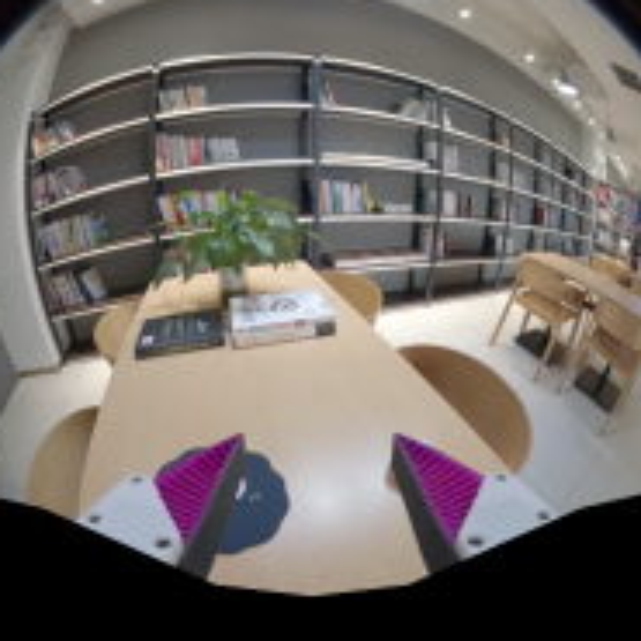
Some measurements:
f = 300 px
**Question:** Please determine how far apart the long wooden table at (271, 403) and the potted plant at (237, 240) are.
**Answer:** About 0.459 m.

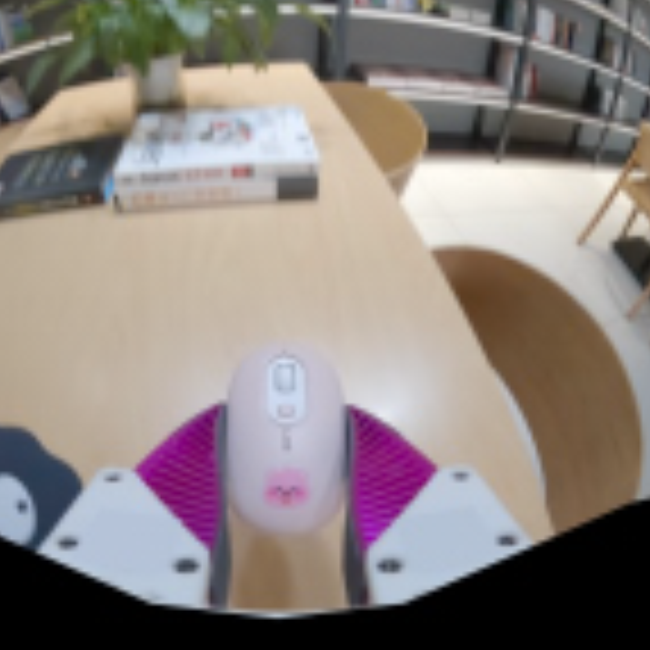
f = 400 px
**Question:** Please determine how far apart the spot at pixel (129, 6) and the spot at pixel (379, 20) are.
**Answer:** About 1.837 m.

